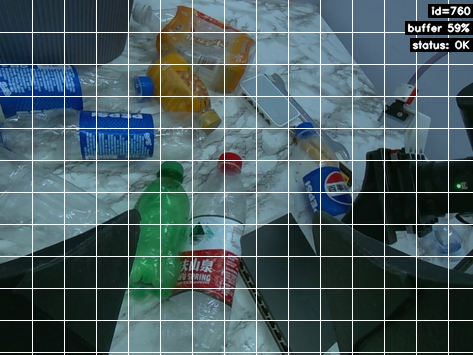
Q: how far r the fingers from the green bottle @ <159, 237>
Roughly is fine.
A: about 14cm
